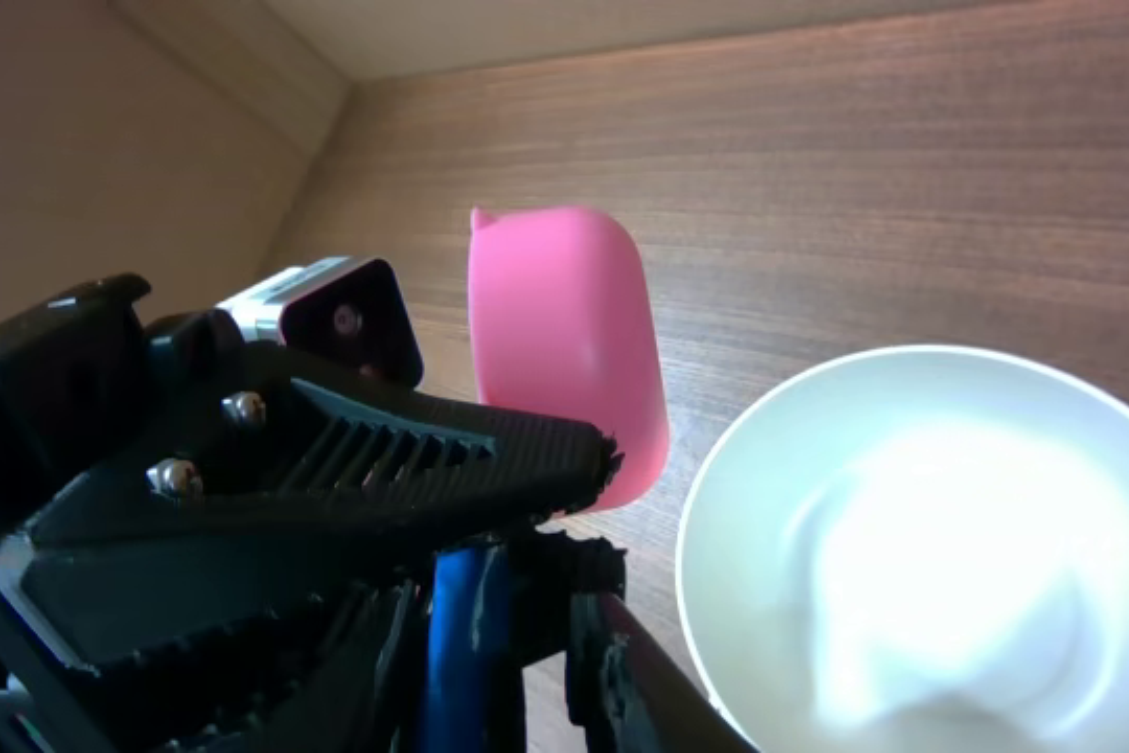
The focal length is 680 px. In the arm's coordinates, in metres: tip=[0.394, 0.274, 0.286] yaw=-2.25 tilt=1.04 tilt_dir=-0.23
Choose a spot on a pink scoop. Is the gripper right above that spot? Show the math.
Pink scoop: pixel (557, 285)
Going straight down, the gripper lands at: (500, 624)
Offset right in the image ≈ 0.004 m
Offset up in the image ≈ 0.061 m
Image right, in the arm's axes = (cos(yaw), sin(yaw)) = (cos(-2.25), sin(-2.25)) = (-0.628, -0.778)
Image up, in the arm's axes = (-sin(yaw), cos(yaw)) = (0.778, -0.628)
Move = offset right · image right + offset up · image up = 0.004 · (-0.628, -0.778) + 0.061 · (0.778, -0.628) = (0.045, -0.041) m
New position = tip + move = (0.394, 0.274) + (0.045, -0.041) = (0.439, 0.233) m
Distance to move = √(0.045² + (-0.041)²) = 0.061 m
Lined up (within 0.02 m)? 0.061 ≥ 0.02, so no
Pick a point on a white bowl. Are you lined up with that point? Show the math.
White bowl: pixel (929, 546)
Going straight down, the gripper lands at: (500, 624)
Offset right in the image ≈ 0.033 m
Offset up in the image ≈ 0.053 m
Image right, in the arm's axes = (cos(yaw), sin(yaw)) = (cos(-2.25), sin(-2.25)) = (-0.628, -0.778)
Image up, in the arm's axes = (-sin(yaw), cos(yaw)) = (0.778, -0.628)
Move = offset right · image right + offset up · image up = 0.033 · (-0.628, -0.778) + 0.053 · (0.778, -0.628) = (0.021, -0.059) m
New position = tip + move = (0.394, 0.274) + (0.021, -0.059) = (0.415, 0.215) m
Distance to move = √(0.021² + (-0.059)²) = 0.063 m
Lined up (within 0.02 m)? 0.063 ≥ 0.02, so no
